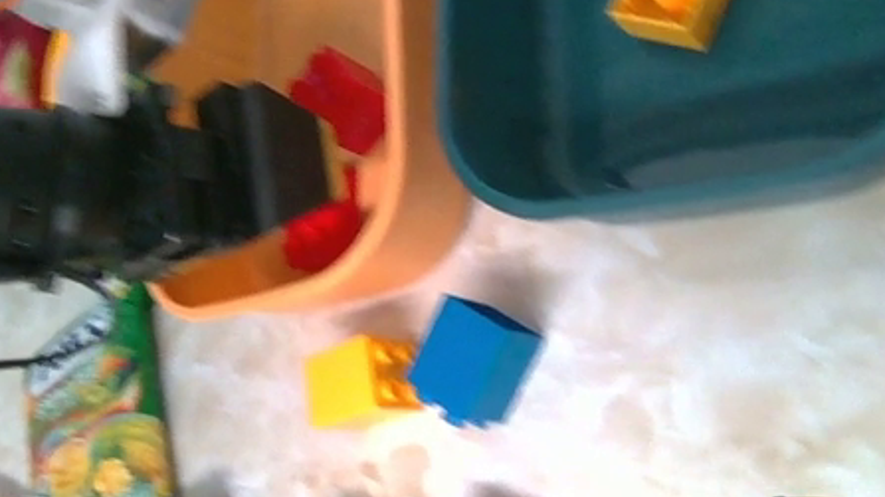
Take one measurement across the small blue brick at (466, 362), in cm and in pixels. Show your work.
True size ≈ 4.1 cm
Endpoints: (424, 341), (518, 388)
Size in the image = sqrt((518 - 424)^2 + (388 - 341)^2) = 105 px
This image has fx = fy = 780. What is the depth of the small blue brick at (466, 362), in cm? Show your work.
Distance = focal length * true size / size in the image = 780 * 4.1 / 105 = 30.5 cm
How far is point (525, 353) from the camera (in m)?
0.300
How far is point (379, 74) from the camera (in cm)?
39.1
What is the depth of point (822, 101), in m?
0.258
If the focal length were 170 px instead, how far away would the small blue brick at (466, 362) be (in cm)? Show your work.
Distance = focal length * true size / size in the image = 170 * 4.1 / 105 = 6.6 cm
